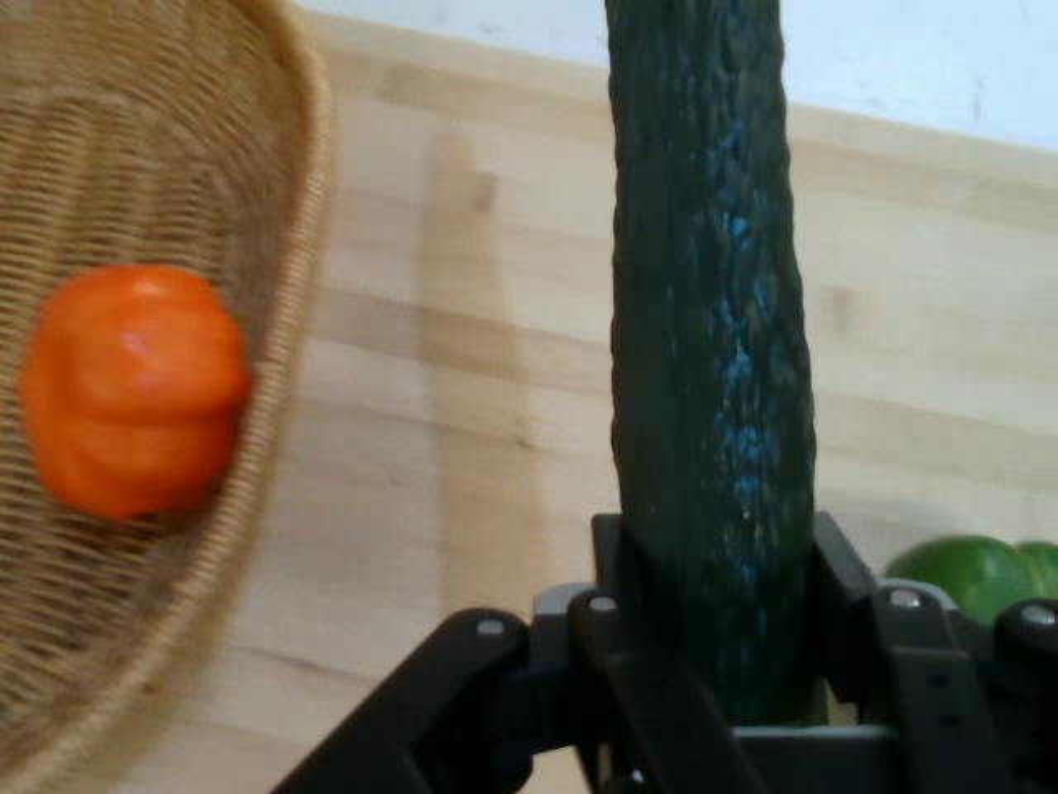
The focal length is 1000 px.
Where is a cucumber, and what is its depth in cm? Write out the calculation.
Pixel: (714, 434)
Edges: (614, 363), (809, 360)
Size in the image = √((809 − 614)² + (363 − 360)²) = 195 px
True size ≈ 3.1 cm
Depth = focal length × true size ÷ size in the image = 1000 × 3.1 ÷ 195 = 15.9 cm
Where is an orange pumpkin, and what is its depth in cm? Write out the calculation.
Pixel: (134, 387)
Edges: (113, 267), (158, 512)
Size in the image = √((158 − 113)² + (512 − 267)²) = 249 px
True size ≈ 7.6 cm
Depth = focal length × true size ÷ size in the image = 1000 × 7.6 ÷ 249 = 30.5 cm
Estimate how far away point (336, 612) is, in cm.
34.0
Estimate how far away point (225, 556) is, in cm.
27.2
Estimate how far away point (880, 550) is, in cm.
35.5
